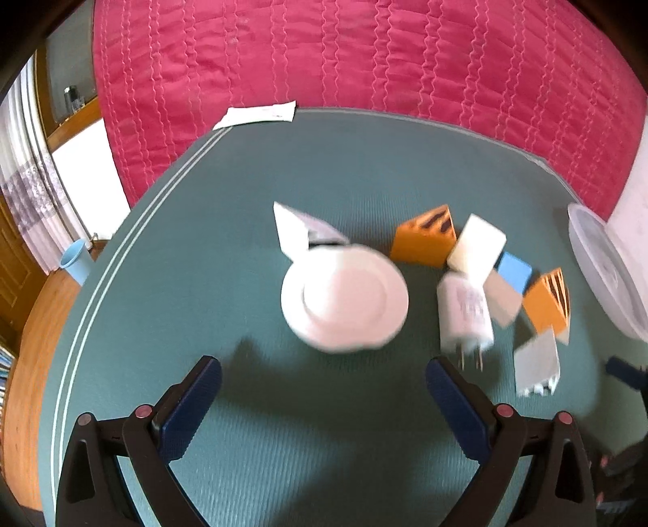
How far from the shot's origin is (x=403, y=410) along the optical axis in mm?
112

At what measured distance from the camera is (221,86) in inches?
14.66

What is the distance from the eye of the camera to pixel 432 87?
358mm

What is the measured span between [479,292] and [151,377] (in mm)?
205

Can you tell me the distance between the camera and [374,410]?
11.3cm

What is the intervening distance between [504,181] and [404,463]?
1.208ft

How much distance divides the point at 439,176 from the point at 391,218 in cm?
11.9

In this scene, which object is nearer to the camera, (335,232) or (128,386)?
(128,386)

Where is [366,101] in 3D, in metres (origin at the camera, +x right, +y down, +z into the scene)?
(0.083, -0.372, 0.402)

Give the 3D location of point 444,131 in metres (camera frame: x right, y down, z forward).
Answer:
(0.226, -0.293, 0.372)

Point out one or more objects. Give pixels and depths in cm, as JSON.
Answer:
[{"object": "green mat", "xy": [324, 446], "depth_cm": 10.2}, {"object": "white round fitting", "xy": [344, 298], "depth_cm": 12.8}]

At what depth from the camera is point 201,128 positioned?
17.38 inches

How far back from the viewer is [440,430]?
10.4 centimetres

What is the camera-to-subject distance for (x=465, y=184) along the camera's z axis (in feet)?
0.814

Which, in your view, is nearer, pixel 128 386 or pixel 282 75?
pixel 128 386

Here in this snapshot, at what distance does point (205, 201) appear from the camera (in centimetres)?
21.5

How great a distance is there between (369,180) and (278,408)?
220mm

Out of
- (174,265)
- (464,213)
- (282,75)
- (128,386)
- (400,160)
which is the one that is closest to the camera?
(128,386)
